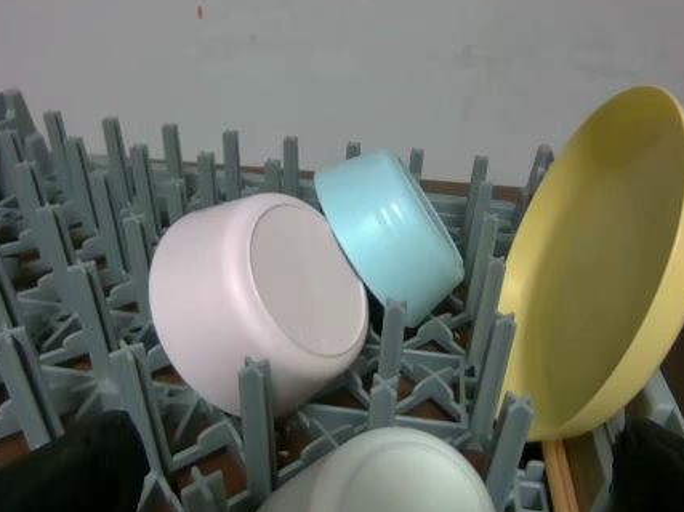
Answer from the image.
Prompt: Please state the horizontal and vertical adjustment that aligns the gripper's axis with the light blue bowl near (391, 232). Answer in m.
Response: You'd move 0.007m to the right and 0.040m down.

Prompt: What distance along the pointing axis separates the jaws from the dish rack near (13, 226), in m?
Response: Roughly 0.318m.

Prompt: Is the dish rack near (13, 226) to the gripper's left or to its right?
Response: Pretty sure it's left.

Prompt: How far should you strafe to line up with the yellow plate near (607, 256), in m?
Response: Maybe 0.119m to the right.

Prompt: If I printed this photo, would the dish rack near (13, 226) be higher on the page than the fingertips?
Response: Yes.

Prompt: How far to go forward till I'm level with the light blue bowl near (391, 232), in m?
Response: I'd say 0.189m.

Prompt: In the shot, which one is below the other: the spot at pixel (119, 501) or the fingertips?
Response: In the shot, the spot at pixel (119, 501) is below the fingertips.

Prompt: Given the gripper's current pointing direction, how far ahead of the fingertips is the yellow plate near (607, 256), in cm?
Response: Approximately 17.0cm.

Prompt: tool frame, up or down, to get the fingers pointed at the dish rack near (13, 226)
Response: You'd move down.

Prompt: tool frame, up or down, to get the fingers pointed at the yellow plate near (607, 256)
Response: The gripper should go down.

